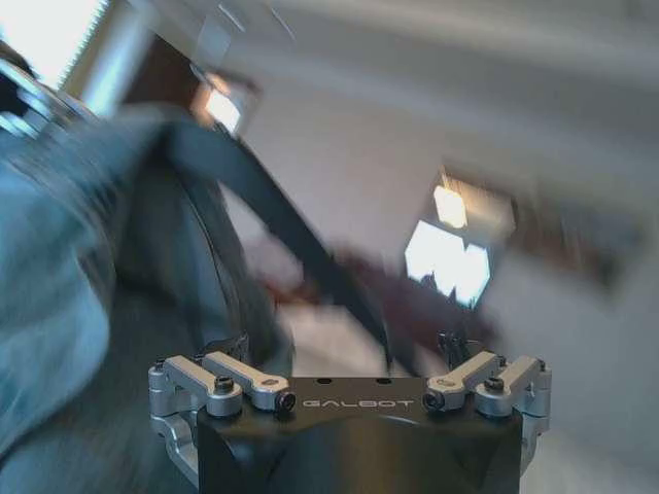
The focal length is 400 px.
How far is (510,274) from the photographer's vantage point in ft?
9.764

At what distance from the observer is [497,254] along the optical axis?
9.844ft

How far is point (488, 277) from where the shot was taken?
301.7cm
